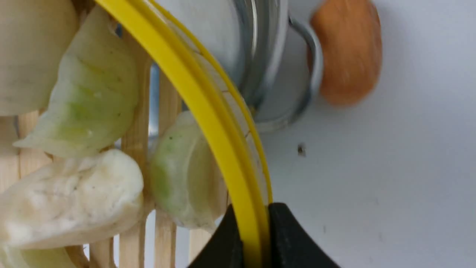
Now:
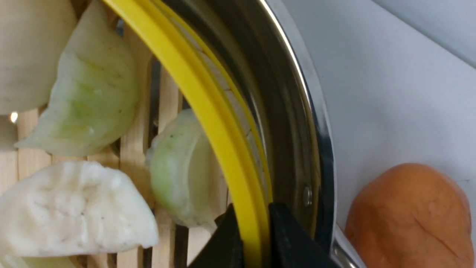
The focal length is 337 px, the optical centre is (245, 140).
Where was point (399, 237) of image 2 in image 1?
[331, 32]
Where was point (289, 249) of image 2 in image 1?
on the gripper
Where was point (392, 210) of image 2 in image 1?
[327, 21]
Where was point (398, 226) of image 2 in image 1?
[331, 27]
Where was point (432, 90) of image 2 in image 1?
out of view
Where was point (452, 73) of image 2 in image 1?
out of view
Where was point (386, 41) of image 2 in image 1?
out of view
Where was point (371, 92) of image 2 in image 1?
out of view
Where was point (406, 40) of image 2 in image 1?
out of view
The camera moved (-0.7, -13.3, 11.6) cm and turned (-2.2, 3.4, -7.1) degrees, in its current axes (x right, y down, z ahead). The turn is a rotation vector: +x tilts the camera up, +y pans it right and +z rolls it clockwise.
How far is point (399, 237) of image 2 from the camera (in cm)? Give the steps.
In image 1: (331, 32)
Lens distortion: small
Without the rotation = (331, 32) rotated by (2.2, -3.4, 7.1) degrees = (324, 30)
Shift in y = 30 - 237 = -207 px
Pixels from centre = 30 - 140 = -110 px
Depth = (focal length * move down - pixels from centre * move ahead) / shift = (337 * (-13.3) - (-110) * 11.6) / (-207) = (-4482.1 - (-1276)) / (-207) = -3206.1 / (-207) = 15.5 cm
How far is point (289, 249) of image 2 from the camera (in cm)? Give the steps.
In image 1: it moves with the camera, so can't triangulate
Estimated depth ~ 8.4 cm
